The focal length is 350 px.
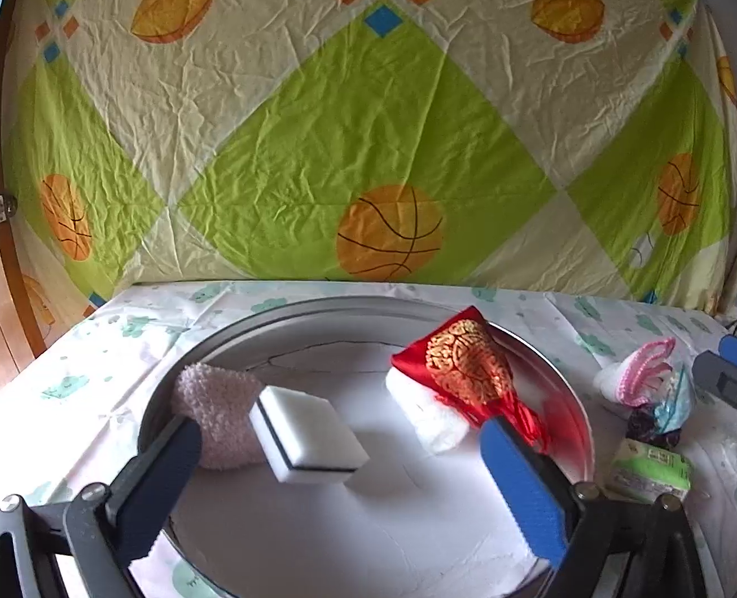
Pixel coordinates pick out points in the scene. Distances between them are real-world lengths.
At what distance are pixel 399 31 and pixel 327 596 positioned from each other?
527 millimetres

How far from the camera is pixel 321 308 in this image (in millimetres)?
302

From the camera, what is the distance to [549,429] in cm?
20.1

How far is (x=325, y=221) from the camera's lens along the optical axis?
44.4cm

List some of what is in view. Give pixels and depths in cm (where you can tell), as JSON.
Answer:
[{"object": "red gold-embroidered pouch", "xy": [468, 369], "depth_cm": 22.1}, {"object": "white sponge", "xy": [310, 437], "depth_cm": 17.4}, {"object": "green tissue pack", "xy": [649, 465]}, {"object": "round metal tray", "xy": [349, 305], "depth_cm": 30.6}, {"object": "basketball-print sheet", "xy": [349, 132], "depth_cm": 39.0}]

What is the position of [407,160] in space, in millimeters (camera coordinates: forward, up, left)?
(406, 173, -51)

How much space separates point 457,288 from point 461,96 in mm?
273

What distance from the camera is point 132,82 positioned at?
1.097 ft

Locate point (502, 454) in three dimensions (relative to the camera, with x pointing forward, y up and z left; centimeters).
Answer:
(9.5, -4.8, -4.3)

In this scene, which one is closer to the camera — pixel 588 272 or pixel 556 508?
pixel 556 508

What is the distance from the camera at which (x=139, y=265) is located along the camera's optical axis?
0.470m

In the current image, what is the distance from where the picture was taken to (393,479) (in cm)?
19.9

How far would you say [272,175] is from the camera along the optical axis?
1.355 feet

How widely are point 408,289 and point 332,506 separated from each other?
0.351 metres

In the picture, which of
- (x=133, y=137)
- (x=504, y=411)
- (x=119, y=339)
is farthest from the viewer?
(x=133, y=137)

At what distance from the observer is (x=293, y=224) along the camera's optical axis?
0.445m

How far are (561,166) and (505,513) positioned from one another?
1.434 ft

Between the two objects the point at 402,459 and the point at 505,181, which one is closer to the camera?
the point at 402,459
